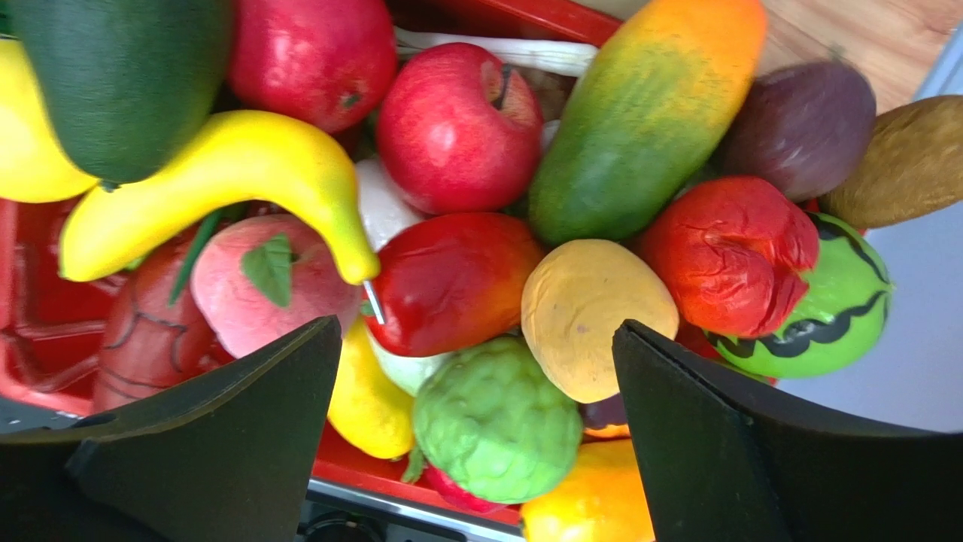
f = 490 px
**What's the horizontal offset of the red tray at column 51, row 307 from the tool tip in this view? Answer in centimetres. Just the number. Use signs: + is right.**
-23.5

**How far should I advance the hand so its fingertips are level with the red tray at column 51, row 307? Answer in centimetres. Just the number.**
7.1

